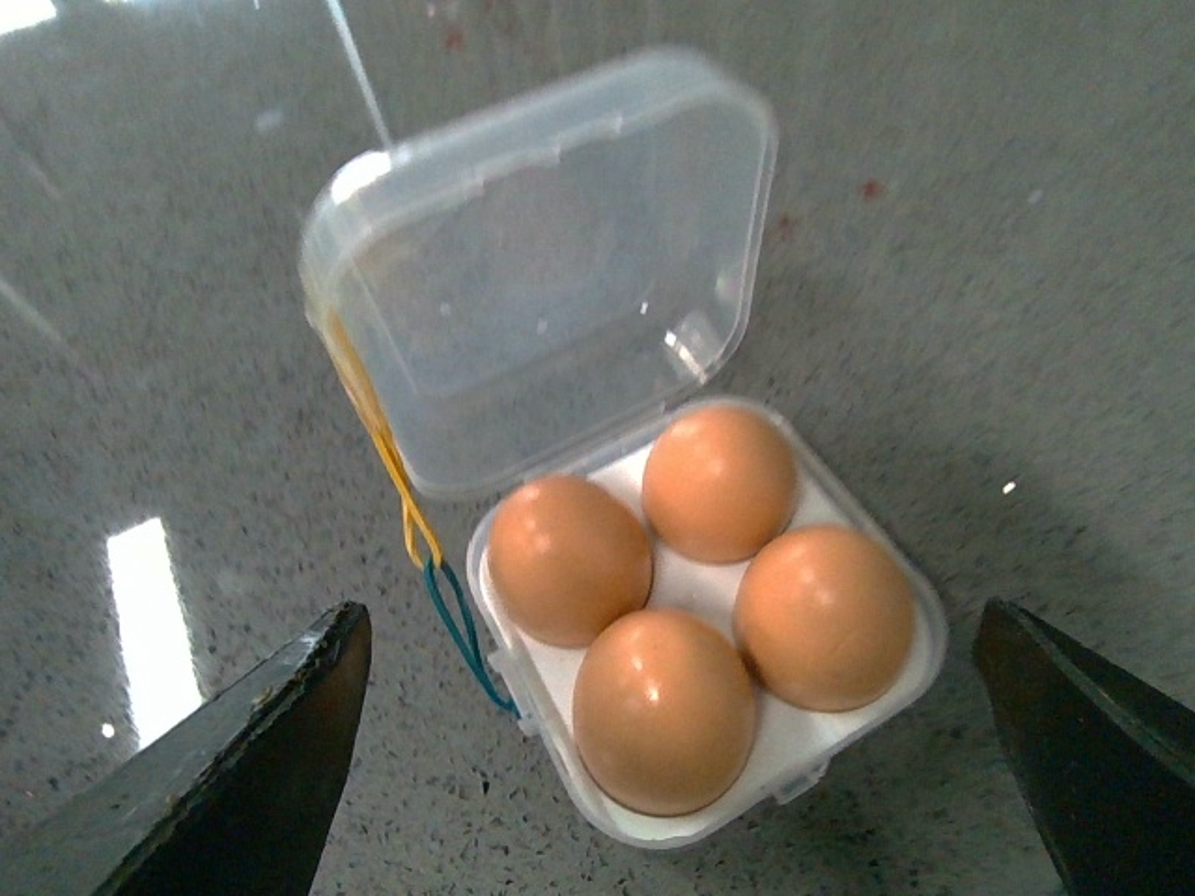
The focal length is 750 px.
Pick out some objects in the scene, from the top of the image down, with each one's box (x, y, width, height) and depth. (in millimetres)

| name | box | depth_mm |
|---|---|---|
| clear plastic egg container | [467, 398, 480, 451] | 166 |
| brown egg | [642, 405, 155, 159] | 186 |
| brown egg | [489, 476, 165, 172] | 178 |
| brown egg | [734, 526, 181, 185] | 163 |
| brown egg | [573, 609, 183, 207] | 152 |

